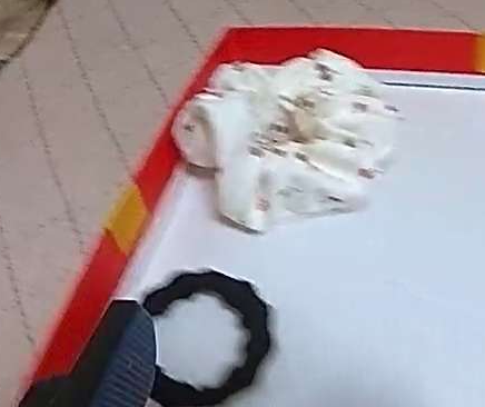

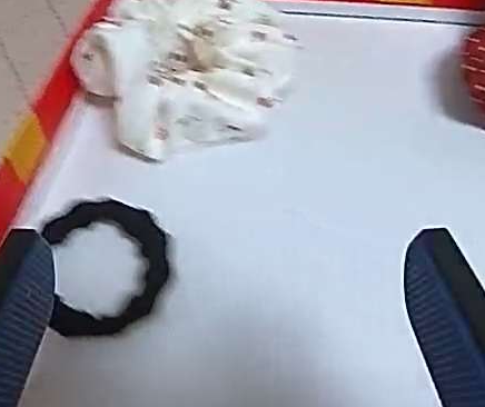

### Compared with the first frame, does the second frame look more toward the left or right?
Right

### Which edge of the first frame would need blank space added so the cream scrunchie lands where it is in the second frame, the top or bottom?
Bottom

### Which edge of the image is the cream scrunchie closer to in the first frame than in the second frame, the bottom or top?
Bottom

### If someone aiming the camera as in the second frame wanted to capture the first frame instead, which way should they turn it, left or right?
Left

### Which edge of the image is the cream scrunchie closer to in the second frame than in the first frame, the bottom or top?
Top

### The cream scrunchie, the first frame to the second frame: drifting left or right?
Left

